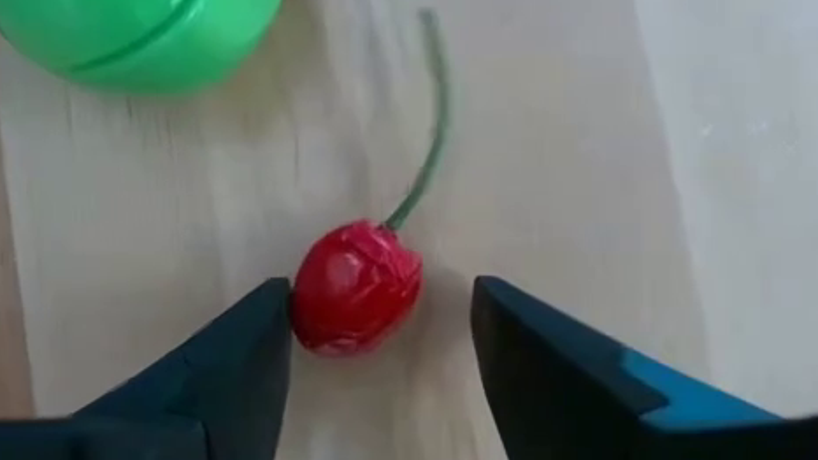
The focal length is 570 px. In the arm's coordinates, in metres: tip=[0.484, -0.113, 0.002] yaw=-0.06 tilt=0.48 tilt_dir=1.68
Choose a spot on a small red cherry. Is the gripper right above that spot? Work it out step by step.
Small red cherry: at (357, 288)
Going straight down, the gripper lands at: (387, 301)
Error right in the picture ≈ -0.005 m
Error up in the picture ≈ 0.003 m
Picture right, in the arm's axes = (cos(yaw), sin(yaw)) = (cos(-0.06), sin(-0.06)) = (0.998, -0.060)
Picture up, in the arm's axes = (-sin(yaw), cos(yaw)) = (0.060, 0.998)
Move = error right × picture right + error up × picture up = -0.005 × (0.998, -0.060) + 0.003 × (0.060, 0.998) = (-0.005, 0.003) m
New position = tip + move = (0.484, -0.113) + (-0.005, 0.003) = (0.479, -0.110) m
Distance to move = √((-0.005)² + 0.003²) = 0.006 m
Lined up (within 0.02 m)? 0.006 < 0.02, so yes
